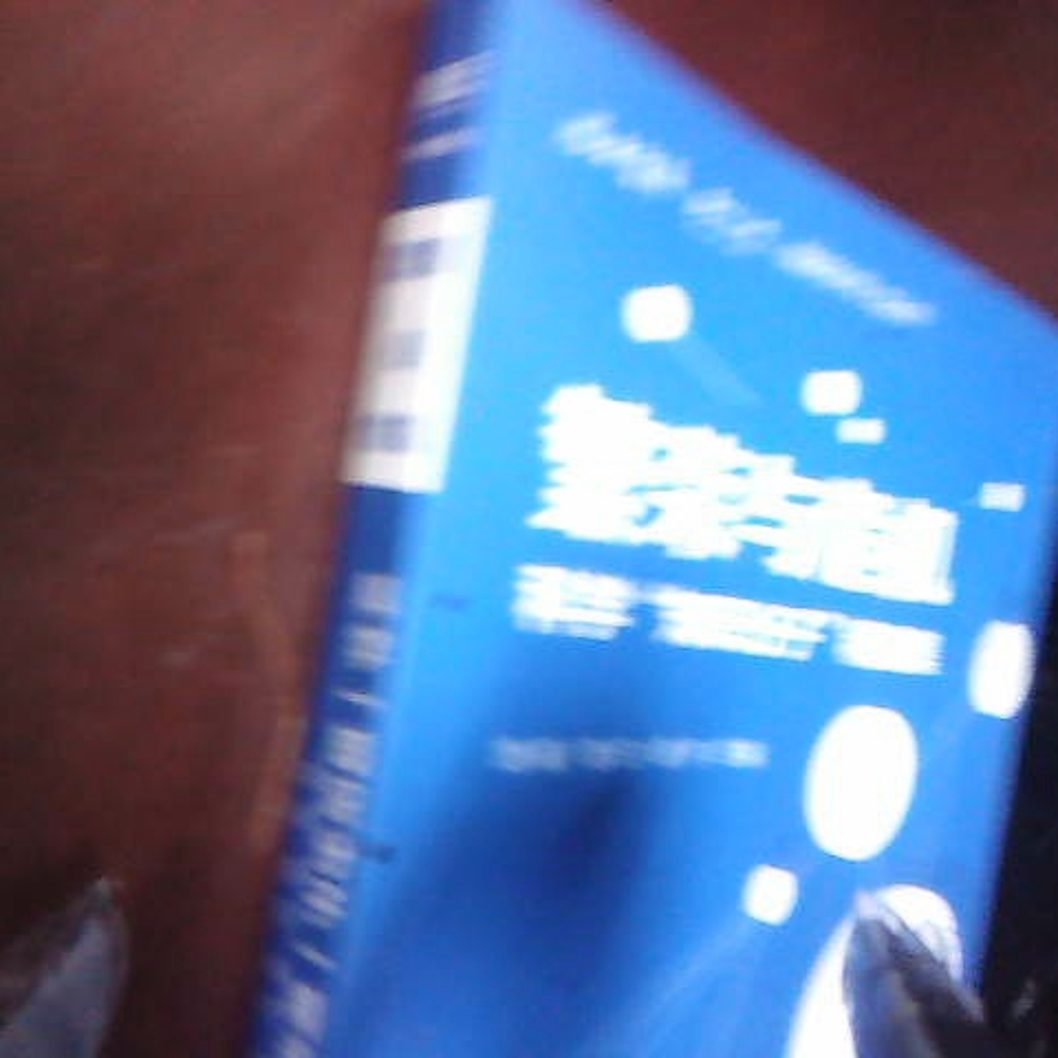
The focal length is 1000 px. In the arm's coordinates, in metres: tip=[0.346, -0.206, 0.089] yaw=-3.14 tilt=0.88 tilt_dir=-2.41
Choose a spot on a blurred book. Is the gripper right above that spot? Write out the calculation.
Blurred book: pixel (739, 616)
Where the gripper would land: (338, 864)
Offset right in the image ~ 0.065 m
Offset up in the image ~ 0.028 m
Image right, in the arm's axes = (cos(yaw), sin(yaw)) = (cos(-3.14), sin(-3.14)) = (-1.000, -0.002)
Image up, in the arm's axes = (-sin(yaw), cos(yaw)) = (0.002, -1.000)
Move = offset right * image right + offset up * image up = 0.065 * (-1.000, -0.002) + 0.028 * (0.002, -1.000) = (-0.065, -0.028) m
Goal = tip + move = (0.346, -0.206) + (-0.065, -0.028) = (0.281, -0.234) m
Distance to move = sqrt((-0.065)**2 + (-0.028)**2) = 0.071 m
Lined up (within 0.02 m)? 0.071 >= 0.02, so no
